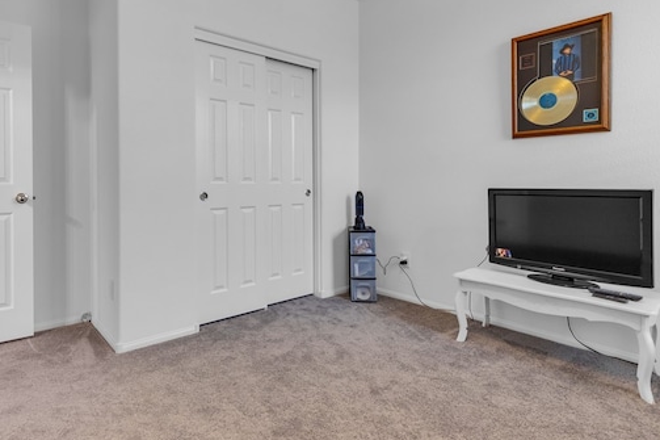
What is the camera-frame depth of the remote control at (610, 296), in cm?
190.1
